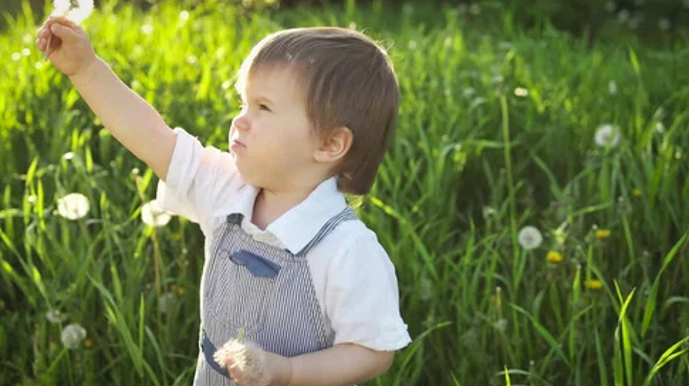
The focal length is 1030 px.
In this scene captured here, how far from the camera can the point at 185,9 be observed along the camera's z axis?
5719 mm

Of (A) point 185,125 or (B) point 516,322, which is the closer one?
(B) point 516,322

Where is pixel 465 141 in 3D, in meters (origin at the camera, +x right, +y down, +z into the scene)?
(0.33, -0.14, 2.82)

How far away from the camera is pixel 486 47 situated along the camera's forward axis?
4.27 metres

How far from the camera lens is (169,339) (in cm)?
208

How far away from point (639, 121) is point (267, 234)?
5.78 feet

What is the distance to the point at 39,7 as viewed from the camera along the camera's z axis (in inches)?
309

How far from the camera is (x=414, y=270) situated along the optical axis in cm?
221

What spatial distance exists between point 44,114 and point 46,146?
0.55 ft

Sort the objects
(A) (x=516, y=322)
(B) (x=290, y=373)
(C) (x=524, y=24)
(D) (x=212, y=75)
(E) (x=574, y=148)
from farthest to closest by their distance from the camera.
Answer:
(C) (x=524, y=24) > (D) (x=212, y=75) > (E) (x=574, y=148) > (A) (x=516, y=322) > (B) (x=290, y=373)

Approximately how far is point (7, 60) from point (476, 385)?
8.07 feet

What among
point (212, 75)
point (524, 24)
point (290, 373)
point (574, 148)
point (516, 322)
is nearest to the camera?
point (290, 373)

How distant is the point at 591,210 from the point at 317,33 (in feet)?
4.15

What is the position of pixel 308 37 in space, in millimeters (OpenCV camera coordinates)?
(-50, -217, 1444)

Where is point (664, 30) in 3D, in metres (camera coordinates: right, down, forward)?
(2.11, -1.08, 6.87)

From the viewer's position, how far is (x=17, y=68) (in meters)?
3.51

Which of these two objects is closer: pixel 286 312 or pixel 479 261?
pixel 286 312

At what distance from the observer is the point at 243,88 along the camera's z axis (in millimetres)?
1476

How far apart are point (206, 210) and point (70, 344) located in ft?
1.78

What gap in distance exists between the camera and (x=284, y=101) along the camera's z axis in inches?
56.4

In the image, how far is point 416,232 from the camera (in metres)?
2.55

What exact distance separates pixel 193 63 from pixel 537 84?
1.24m

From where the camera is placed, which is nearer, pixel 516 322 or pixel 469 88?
pixel 516 322
